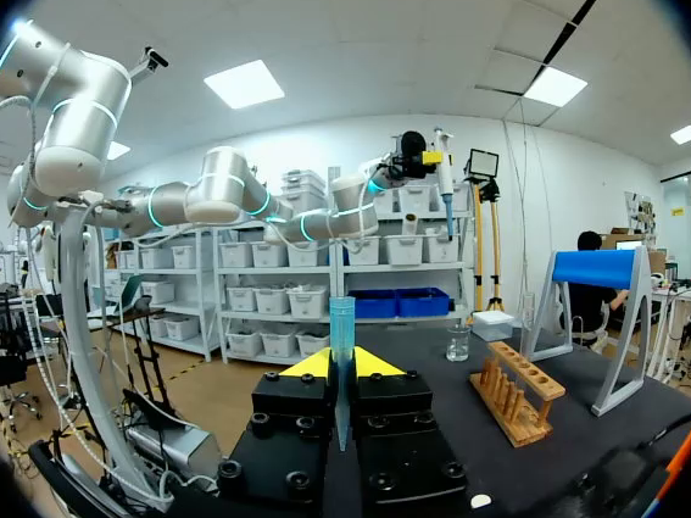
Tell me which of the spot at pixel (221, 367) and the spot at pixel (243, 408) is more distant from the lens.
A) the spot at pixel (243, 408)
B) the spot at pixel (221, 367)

B) the spot at pixel (221, 367)

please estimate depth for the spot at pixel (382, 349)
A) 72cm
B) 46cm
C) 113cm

A) 72cm

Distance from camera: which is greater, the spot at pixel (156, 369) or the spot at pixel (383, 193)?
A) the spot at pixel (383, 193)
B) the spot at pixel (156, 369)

A) the spot at pixel (383, 193)

